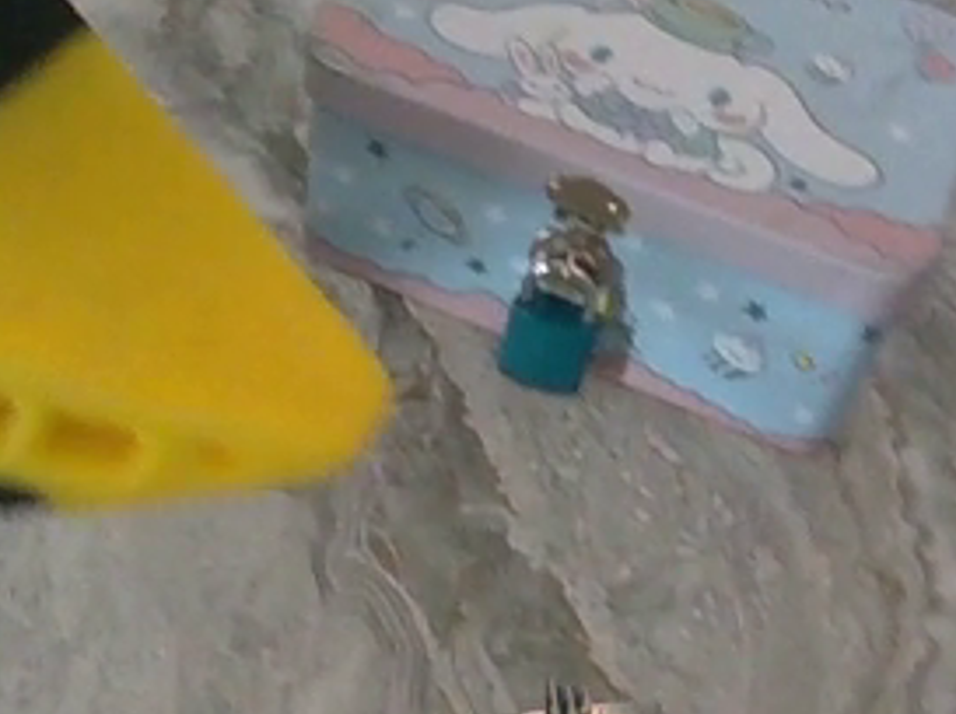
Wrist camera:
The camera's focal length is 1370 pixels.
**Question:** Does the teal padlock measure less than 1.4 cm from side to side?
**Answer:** no

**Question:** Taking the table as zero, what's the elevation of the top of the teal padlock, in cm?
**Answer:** 6 cm

